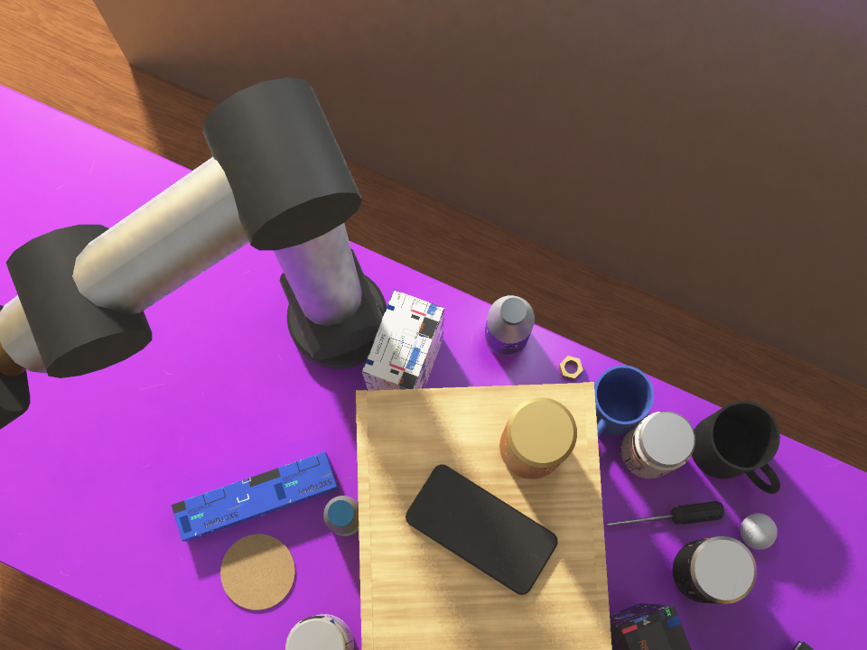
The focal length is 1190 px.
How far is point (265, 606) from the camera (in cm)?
141.8
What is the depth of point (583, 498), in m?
1.213
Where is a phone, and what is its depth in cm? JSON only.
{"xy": [481, 529], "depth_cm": 119.8}
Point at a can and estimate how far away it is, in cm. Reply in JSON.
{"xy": [714, 571], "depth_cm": 132.4}
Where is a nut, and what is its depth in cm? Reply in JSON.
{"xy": [575, 362], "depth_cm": 147.6}
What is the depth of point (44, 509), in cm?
144.6
